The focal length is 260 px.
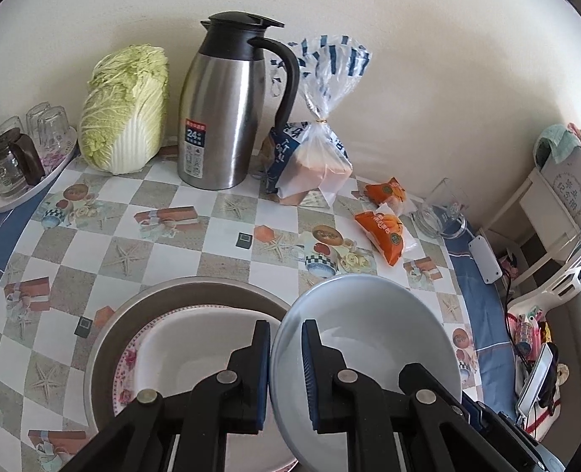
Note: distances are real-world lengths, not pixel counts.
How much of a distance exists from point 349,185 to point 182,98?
35.1cm

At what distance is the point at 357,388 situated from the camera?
67mm

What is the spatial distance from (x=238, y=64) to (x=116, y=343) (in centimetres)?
33.3

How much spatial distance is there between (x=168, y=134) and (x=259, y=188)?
230 millimetres

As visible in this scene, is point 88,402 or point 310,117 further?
point 310,117

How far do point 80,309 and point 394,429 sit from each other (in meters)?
0.320

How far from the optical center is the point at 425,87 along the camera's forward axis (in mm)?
380

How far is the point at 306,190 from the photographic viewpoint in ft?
1.238

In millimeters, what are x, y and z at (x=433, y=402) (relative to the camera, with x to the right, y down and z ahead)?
(45, 50, 58)

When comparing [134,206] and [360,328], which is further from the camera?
[134,206]

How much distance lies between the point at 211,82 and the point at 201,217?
0.620 ft

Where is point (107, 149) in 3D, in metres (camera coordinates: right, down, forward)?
(-0.260, -0.133, 0.289)

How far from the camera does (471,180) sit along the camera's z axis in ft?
1.750

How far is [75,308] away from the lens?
21.5cm

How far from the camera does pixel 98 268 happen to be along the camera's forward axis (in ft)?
0.837

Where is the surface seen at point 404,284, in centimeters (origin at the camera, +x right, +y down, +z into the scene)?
(18.7, 7.6, 38.8)

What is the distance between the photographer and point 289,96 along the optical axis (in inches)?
11.48

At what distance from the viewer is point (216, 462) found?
0.040m

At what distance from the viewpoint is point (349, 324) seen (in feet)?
0.459

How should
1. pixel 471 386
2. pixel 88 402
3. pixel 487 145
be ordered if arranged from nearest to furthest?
pixel 88 402 → pixel 471 386 → pixel 487 145

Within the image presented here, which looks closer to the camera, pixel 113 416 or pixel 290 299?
pixel 113 416

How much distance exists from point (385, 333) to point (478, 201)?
0.665 metres

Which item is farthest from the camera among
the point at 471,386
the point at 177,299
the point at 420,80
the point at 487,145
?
the point at 487,145
